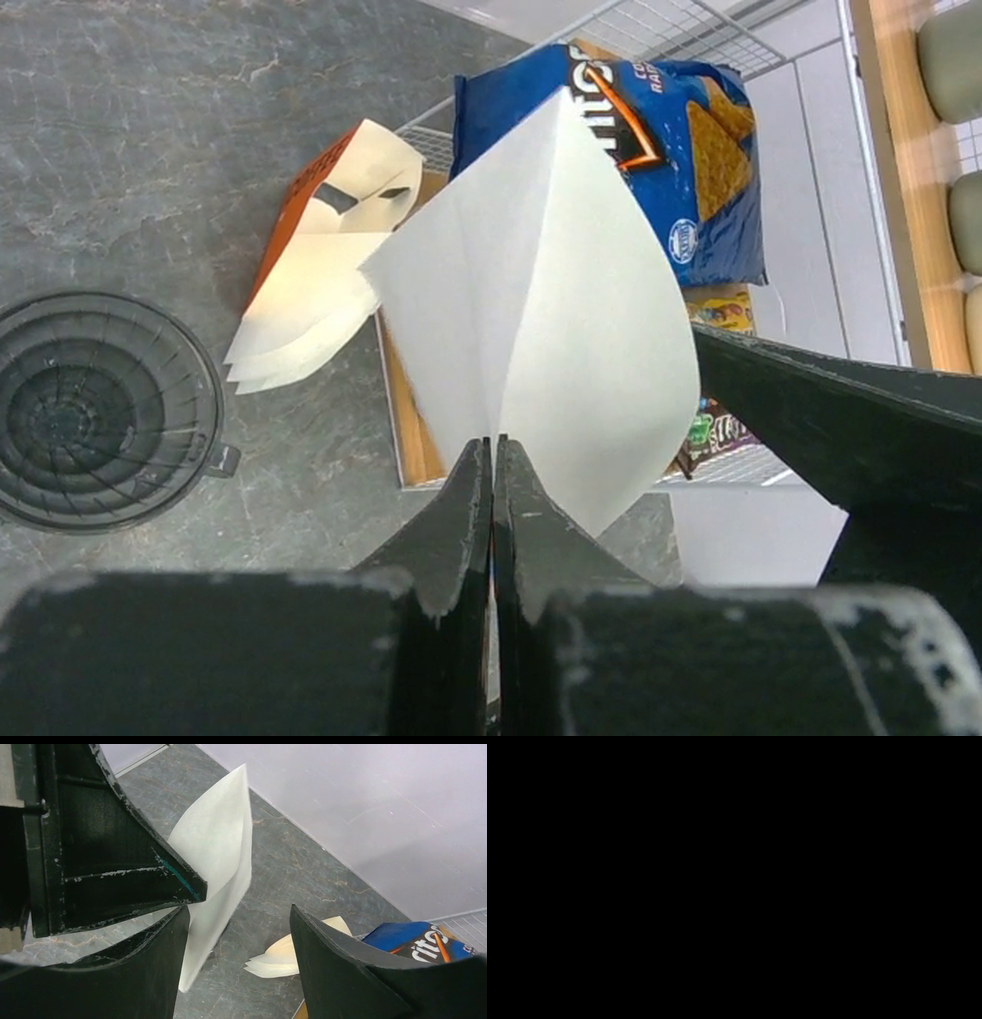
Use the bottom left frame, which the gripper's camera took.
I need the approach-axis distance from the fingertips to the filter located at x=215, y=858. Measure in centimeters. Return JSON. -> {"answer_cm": 2.4}
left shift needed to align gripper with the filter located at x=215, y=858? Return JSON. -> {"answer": true}
